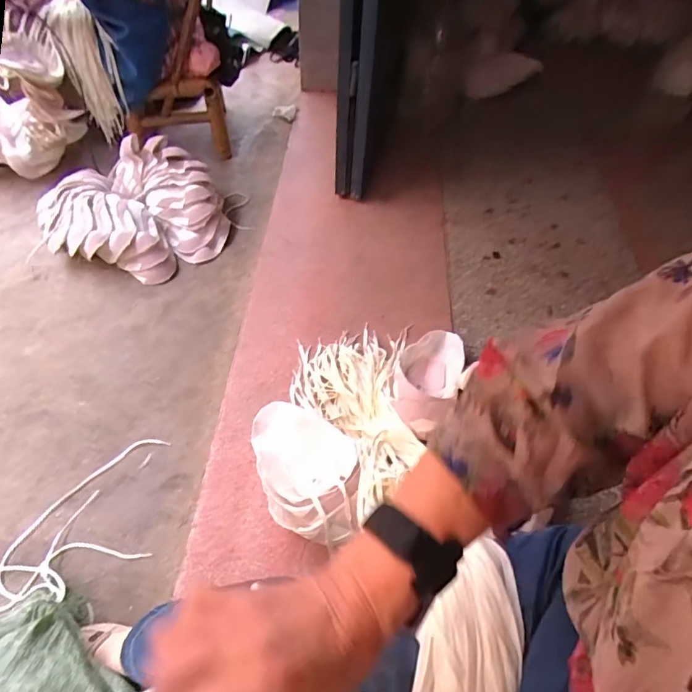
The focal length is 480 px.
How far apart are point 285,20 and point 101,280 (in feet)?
6.229

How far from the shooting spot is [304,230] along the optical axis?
132.0 cm

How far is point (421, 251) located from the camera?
138.9 centimetres

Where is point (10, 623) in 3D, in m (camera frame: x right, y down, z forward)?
(-0.494, 0.409, 0.706)

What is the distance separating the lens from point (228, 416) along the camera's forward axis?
1004 mm

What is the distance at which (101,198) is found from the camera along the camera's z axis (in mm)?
1251

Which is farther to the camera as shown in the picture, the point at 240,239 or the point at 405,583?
the point at 240,239

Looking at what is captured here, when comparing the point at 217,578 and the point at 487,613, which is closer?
the point at 487,613

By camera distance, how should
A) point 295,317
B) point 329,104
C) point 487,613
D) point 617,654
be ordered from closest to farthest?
point 617,654
point 487,613
point 295,317
point 329,104

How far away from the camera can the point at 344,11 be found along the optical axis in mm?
1051

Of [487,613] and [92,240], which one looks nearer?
[487,613]

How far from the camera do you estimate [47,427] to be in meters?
1.023

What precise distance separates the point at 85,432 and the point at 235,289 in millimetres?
479

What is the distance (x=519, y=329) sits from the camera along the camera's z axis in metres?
1.235

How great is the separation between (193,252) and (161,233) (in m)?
0.105

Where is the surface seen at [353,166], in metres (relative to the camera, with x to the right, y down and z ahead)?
(0.022, -0.512, 1.368)

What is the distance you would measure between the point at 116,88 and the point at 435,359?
3.871ft

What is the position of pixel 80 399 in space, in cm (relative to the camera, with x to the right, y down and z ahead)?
(-58.6, 11.8, 105.9)

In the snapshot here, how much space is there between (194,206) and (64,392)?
589 millimetres

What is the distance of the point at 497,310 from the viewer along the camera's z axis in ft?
4.087

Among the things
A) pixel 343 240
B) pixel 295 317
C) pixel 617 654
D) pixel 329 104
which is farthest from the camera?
pixel 329 104

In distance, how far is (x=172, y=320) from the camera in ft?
3.934

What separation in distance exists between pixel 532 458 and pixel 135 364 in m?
1.032
